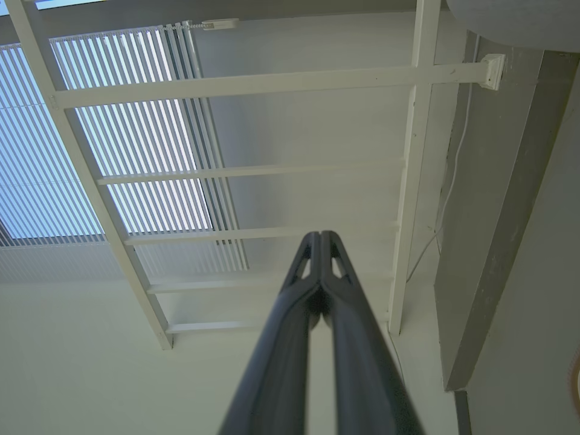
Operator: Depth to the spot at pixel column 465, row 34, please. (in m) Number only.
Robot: 0.628
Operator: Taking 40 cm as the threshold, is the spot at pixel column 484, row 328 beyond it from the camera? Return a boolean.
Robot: true
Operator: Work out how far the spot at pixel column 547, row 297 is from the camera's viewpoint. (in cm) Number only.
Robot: 54.3
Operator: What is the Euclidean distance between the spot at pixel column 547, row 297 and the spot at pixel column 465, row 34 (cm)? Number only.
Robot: 59.3
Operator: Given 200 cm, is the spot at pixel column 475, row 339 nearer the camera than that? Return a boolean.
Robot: true
